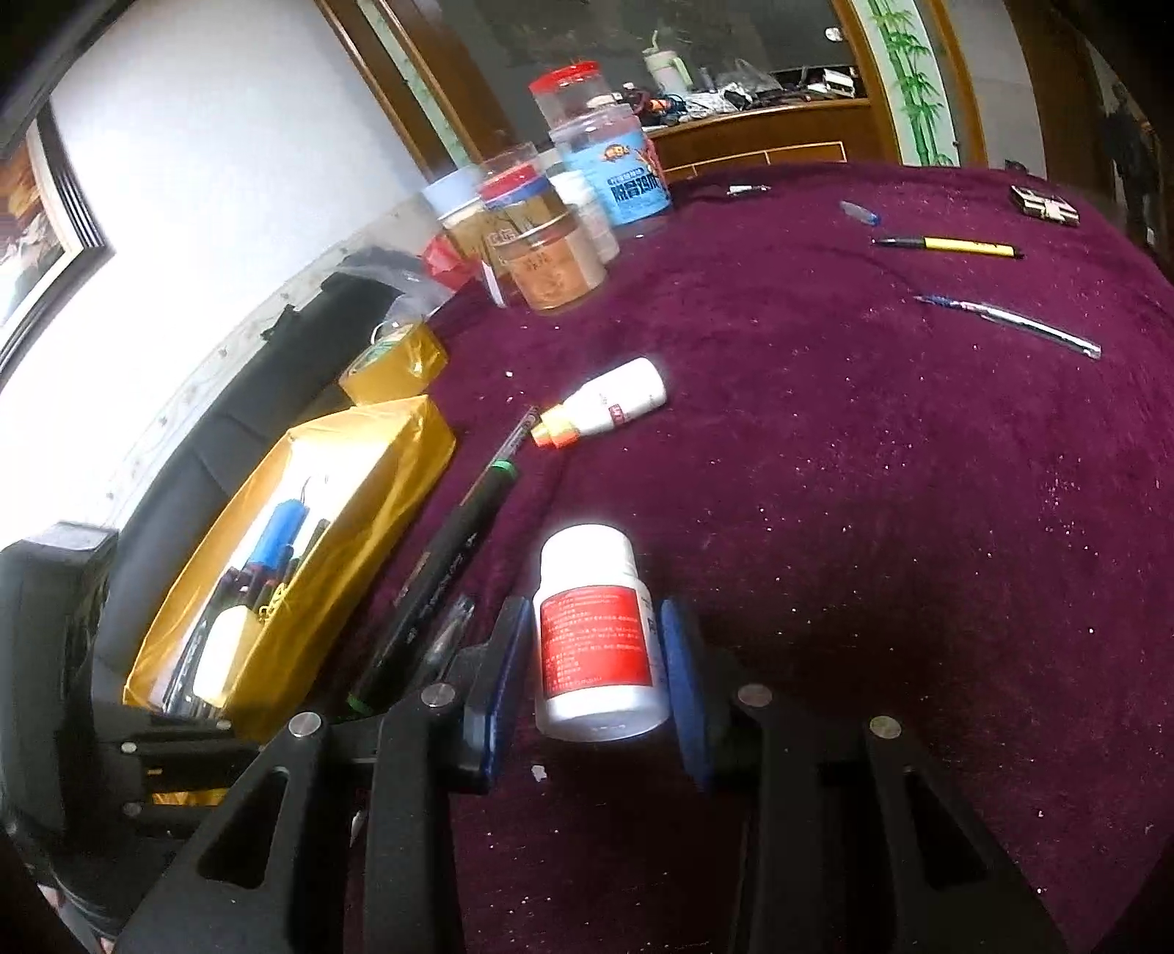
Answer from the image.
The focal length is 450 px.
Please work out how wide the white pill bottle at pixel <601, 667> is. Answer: 30 millimeters
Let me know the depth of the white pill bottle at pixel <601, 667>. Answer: 98 millimeters
